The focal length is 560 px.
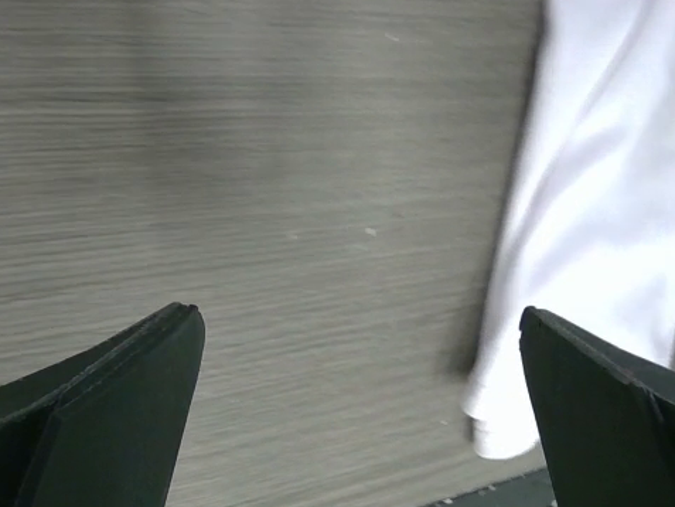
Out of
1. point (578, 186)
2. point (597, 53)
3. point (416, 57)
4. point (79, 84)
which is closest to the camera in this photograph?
point (79, 84)

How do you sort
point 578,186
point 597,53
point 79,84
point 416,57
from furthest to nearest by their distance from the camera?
point 578,186, point 597,53, point 416,57, point 79,84

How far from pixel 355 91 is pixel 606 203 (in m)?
0.149

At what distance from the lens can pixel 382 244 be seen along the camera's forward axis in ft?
0.793

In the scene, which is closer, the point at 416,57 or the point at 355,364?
the point at 416,57

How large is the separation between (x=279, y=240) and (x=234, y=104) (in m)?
0.056

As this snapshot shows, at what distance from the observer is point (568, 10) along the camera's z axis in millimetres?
229

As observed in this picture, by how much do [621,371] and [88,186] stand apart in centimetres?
17.1

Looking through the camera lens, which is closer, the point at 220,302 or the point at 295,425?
the point at 220,302

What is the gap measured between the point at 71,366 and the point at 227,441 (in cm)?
16.3

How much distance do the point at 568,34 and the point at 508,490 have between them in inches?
10.48

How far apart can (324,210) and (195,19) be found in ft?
0.275

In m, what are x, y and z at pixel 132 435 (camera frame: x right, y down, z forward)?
(-0.039, 0.034, 0.108)

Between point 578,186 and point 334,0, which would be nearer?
point 334,0

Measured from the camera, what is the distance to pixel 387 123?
22.2cm

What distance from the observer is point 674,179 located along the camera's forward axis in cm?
29.1

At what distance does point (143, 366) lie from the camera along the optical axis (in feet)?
0.368

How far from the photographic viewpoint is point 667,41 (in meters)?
0.256

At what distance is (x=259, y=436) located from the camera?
0.257 m

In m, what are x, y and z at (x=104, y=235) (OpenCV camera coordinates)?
(-0.082, -0.006, 0.199)

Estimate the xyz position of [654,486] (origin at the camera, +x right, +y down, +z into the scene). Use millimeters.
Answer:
(46, 34, 78)

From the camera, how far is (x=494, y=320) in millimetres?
270

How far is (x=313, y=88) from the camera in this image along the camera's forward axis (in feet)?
0.676
